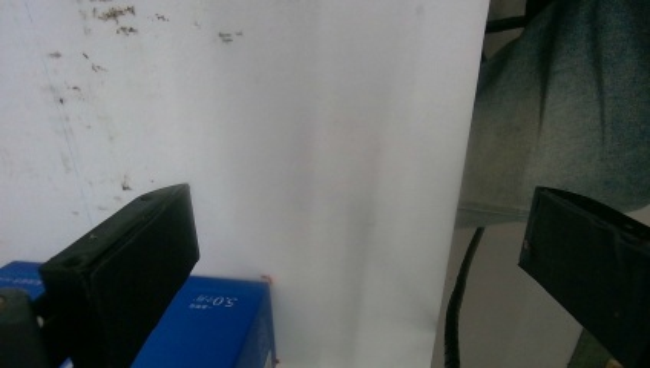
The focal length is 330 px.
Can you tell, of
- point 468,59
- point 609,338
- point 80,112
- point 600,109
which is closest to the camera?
point 609,338

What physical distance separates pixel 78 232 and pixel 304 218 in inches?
7.87

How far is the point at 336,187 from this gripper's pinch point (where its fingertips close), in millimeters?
132

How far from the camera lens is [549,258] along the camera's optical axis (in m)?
0.081

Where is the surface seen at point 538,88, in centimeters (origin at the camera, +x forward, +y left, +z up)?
(32.4, -20.9, 9.4)

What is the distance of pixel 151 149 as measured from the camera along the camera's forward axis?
251 mm

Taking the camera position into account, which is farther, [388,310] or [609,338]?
[388,310]

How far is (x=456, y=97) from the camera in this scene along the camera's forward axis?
0.214 m

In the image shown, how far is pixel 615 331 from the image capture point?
2.60 inches

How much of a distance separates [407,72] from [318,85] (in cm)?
5.8

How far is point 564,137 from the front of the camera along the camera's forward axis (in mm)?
316

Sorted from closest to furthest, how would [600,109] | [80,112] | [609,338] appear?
[609,338]
[80,112]
[600,109]

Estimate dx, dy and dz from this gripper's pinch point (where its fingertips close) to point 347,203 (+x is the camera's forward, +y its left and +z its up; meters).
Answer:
(0.136, -0.007, -0.007)

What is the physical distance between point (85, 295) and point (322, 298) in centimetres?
24.4

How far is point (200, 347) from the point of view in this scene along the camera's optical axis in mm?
220

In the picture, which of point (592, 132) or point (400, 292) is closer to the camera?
point (400, 292)

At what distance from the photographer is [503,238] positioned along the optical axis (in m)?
0.905

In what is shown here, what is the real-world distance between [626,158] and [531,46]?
13.8 cm

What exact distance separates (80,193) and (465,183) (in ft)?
1.181

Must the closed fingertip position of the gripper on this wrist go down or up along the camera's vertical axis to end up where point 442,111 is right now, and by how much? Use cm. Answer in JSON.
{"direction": "up", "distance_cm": 5.6}

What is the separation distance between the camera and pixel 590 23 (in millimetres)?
293

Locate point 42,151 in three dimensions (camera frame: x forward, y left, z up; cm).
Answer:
(26.1, 22.4, 2.6)

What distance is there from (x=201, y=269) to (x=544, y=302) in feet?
3.458

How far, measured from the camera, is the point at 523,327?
1.007 m

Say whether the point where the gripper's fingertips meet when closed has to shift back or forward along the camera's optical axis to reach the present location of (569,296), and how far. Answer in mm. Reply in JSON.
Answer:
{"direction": "back", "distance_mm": 37}

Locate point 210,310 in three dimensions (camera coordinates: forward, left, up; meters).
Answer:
(0.252, 0.087, -0.096)

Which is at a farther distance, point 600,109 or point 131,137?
point 600,109
